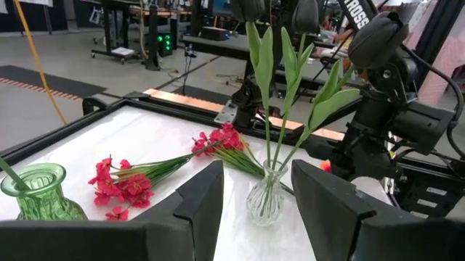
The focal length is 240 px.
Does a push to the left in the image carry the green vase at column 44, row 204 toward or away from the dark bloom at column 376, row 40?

away from

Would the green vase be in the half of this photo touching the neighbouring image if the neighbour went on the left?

yes

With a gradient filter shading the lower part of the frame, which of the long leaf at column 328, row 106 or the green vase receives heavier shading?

the green vase

